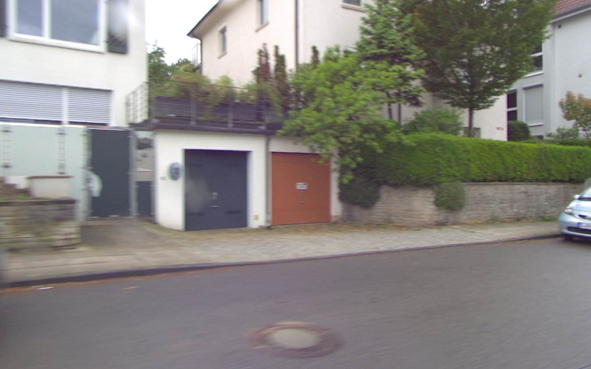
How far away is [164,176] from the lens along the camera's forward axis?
1107 centimetres

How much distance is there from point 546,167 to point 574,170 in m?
1.35

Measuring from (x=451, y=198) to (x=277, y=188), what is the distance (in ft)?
16.2

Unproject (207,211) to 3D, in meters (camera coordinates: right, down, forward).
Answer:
(-2.51, 0.74, 12.10)

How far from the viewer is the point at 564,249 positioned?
9295 millimetres

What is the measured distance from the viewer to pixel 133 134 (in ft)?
34.5

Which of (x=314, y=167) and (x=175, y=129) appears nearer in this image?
(x=175, y=129)

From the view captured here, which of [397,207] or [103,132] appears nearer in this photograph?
[103,132]

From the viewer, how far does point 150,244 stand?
7.40 meters

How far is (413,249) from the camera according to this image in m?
8.54

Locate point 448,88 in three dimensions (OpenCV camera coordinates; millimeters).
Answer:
(5254, -3201, 15359)

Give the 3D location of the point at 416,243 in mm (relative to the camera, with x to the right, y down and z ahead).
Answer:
(2464, 1157, 9163)

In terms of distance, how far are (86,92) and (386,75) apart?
878cm

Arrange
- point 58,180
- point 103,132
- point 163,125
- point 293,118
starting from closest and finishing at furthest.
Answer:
1. point 58,180
2. point 103,132
3. point 163,125
4. point 293,118

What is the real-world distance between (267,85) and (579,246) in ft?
27.1

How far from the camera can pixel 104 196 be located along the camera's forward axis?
10.1 m

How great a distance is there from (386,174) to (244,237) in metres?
5.79

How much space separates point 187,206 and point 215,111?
8.73 ft

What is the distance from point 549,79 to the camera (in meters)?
25.5

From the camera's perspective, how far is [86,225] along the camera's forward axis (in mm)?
9120

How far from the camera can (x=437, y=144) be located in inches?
485

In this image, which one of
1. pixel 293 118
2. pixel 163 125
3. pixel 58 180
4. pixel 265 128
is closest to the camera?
pixel 58 180
